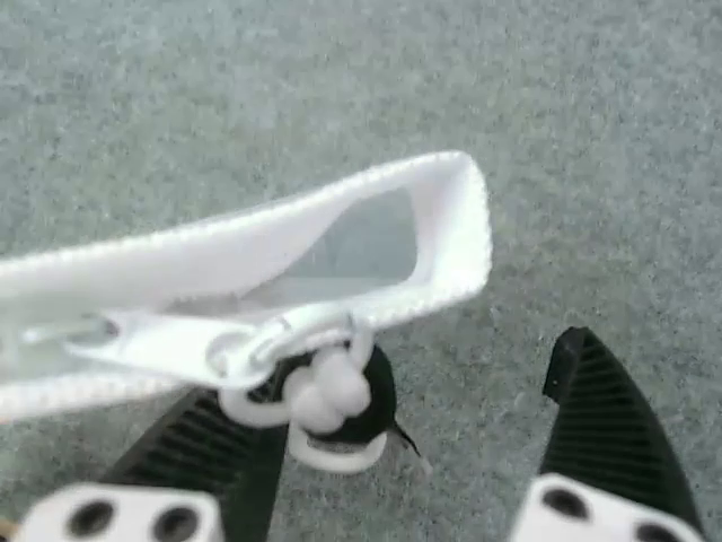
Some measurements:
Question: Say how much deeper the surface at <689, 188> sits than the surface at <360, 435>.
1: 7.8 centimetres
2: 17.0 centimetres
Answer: 2

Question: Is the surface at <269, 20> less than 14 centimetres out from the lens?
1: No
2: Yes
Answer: 1

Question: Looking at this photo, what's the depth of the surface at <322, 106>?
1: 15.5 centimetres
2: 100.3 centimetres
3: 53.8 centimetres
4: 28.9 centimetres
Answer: 4

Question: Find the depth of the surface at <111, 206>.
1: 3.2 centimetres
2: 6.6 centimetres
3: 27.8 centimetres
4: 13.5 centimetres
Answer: 3

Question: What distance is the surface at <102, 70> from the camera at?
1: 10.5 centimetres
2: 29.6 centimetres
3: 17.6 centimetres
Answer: 2

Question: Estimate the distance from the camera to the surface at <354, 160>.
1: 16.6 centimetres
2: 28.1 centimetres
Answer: 2

